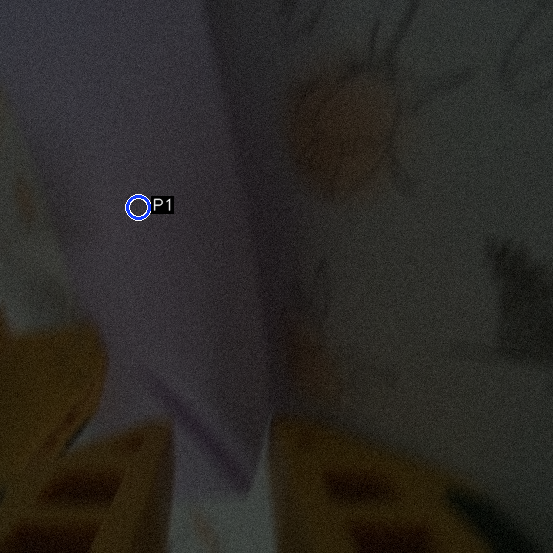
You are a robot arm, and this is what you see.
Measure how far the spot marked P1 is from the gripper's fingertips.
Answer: Around 0.056 m
